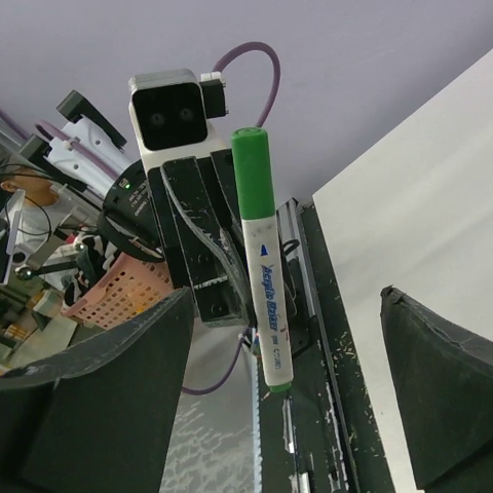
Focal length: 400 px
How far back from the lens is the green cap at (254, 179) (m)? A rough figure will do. approximately 0.14 m
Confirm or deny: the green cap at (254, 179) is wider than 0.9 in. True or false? false
